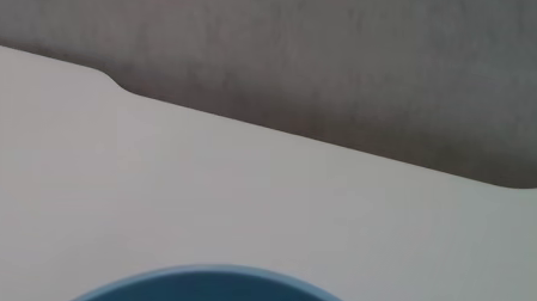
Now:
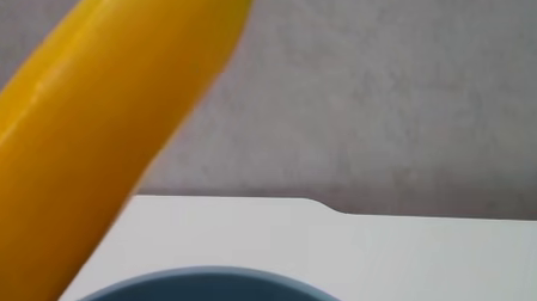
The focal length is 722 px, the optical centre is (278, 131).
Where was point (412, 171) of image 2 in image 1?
[204, 66]
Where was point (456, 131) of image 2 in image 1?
[252, 38]
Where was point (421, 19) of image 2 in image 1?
out of view
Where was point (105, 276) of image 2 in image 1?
out of view
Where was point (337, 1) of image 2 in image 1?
out of view
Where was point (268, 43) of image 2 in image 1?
out of view
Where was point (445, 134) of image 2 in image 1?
[242, 38]
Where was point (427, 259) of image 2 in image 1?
[194, 151]
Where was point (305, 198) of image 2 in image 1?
[95, 70]
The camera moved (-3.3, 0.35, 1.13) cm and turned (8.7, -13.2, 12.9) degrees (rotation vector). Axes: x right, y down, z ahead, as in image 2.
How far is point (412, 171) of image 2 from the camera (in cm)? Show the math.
In image 1: (204, 66)
Lens distortion: small
Without the rotation = (204, 66) rotated by (-8.7, 13.2, -12.9) degrees = (370, 175)
Parallax in x = 370 - 412 = -42 px
Pixels from centre = 370 - 278 = 92 px
Depth = (focal length · move right - pixels from centre · move ahead) / parallax = (722 · (-3.3) - 92 · 1.13) / (-42) = (-2382.6 - 103.96) / (-42) = -2486.56 / (-42) = 59.2 cm
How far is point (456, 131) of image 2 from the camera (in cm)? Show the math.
In image 1: (252, 38)
Lens distortion: small
Without the rotation = (252, 38) rotated by (-8.7, 13.2, -12.9) degrees = (411, 136)
Parallax in x = 411 - 456 = -45 px
Pixels from centre = 411 - 278 = 133 px
Depth = (focal length · move right - pixels from centre · move ahead) / parallax = (722 · (-3.3) - 133 · 1.13) / (-45) = (-2382.6 - 150.29) / (-45) = -2532.89 / (-45) = 56.3 cm
